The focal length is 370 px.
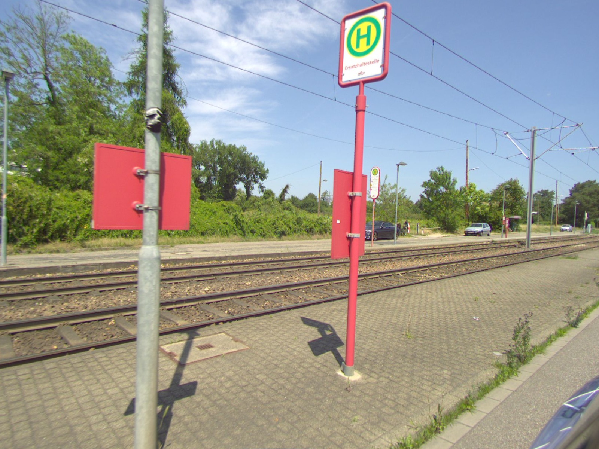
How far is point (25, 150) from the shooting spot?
21172 millimetres

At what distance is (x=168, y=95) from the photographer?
1955 mm

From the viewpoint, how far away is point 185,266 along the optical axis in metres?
10.2

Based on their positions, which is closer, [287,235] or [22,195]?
[22,195]

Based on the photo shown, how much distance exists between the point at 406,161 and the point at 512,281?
514 inches

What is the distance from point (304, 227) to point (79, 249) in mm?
14243

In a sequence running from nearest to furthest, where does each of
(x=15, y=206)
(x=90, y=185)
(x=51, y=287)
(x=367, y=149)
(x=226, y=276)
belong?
(x=367, y=149) → (x=51, y=287) → (x=226, y=276) → (x=15, y=206) → (x=90, y=185)

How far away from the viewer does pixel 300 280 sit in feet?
30.1

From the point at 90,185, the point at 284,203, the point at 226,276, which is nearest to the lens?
the point at 226,276

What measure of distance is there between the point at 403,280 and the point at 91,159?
1938 cm

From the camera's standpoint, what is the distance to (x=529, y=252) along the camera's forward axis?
20197 millimetres

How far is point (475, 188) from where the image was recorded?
47731 millimetres

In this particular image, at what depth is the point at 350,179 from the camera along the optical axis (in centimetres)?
335

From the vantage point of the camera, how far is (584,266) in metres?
12.4

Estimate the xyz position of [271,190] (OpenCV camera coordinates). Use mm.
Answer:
(-5664, -6515, 73423)

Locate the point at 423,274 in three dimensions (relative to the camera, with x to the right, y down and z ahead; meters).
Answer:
(3.65, 1.40, 11.23)

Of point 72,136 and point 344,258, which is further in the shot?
point 72,136

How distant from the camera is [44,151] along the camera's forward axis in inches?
854

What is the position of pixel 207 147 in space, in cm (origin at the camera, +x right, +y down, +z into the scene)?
(-1830, -1476, 7265)

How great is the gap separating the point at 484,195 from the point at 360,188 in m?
49.5

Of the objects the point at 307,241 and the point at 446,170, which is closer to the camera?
the point at 307,241

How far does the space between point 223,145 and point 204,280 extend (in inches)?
2576

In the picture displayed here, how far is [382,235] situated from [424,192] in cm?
1827
